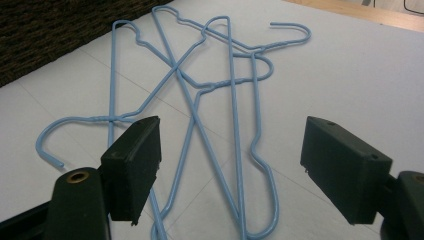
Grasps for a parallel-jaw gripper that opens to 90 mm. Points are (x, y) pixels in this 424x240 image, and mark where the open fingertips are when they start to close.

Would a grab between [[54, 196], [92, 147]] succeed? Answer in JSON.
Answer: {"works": false, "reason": "misses"}

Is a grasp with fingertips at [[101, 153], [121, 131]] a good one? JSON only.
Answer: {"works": false, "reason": "misses"}

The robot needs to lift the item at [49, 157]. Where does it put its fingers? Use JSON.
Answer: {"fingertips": [[42, 174], [67, 149]]}

